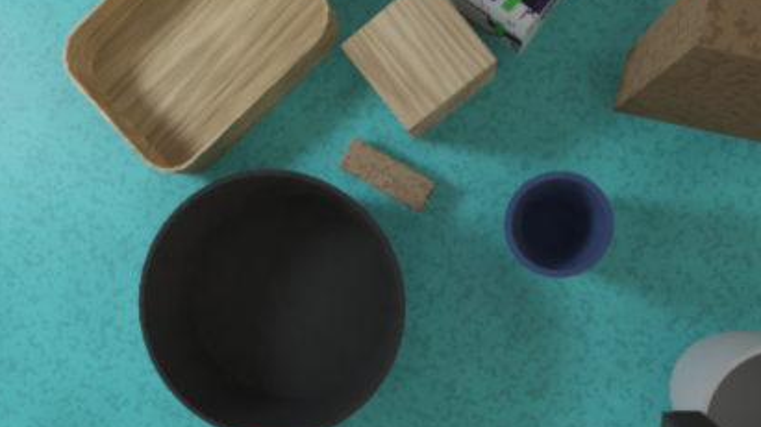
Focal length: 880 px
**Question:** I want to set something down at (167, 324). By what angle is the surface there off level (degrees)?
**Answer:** 81

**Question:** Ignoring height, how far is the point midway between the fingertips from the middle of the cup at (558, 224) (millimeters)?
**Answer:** 74

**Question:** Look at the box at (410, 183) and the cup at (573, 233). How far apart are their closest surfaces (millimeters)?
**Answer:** 43

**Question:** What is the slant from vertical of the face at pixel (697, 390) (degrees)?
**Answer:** 1

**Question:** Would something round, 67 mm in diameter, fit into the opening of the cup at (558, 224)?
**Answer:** No.

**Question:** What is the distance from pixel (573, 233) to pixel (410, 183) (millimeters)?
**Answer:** 89

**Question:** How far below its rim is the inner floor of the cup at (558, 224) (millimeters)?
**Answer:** 53

